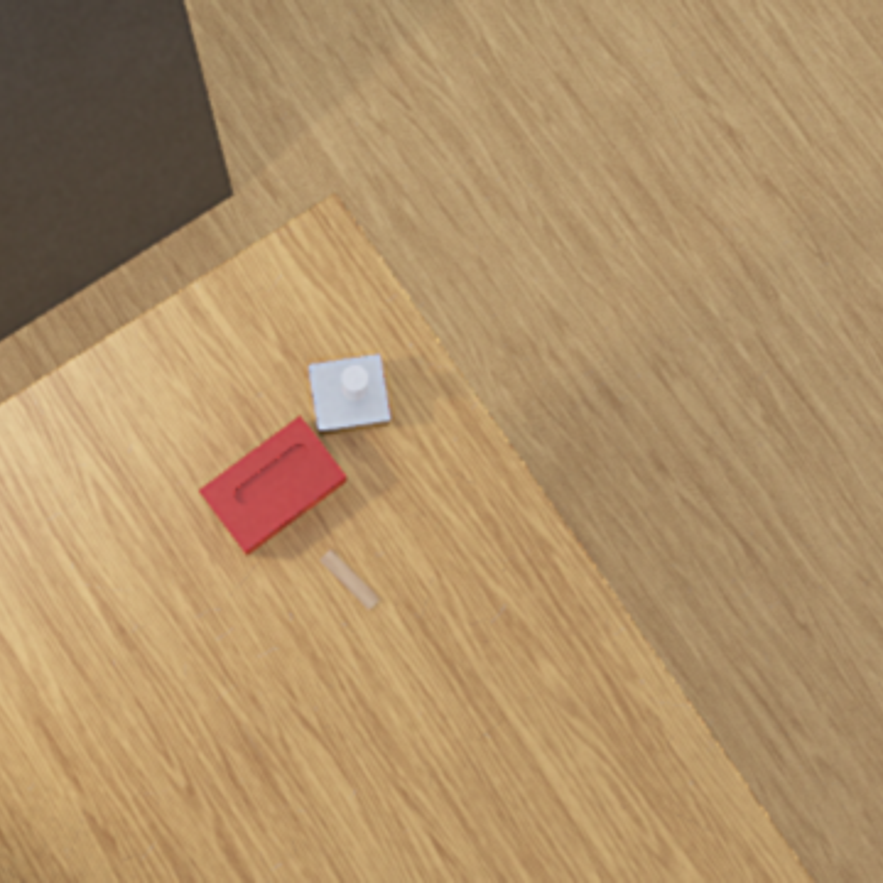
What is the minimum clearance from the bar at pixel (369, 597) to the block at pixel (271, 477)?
0.039m

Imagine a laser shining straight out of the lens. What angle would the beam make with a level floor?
80 degrees

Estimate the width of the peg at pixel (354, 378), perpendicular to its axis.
0.022m

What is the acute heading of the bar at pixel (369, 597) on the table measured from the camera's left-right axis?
45 degrees

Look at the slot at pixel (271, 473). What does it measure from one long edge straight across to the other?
0.017m

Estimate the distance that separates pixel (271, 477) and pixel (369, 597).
0.135m

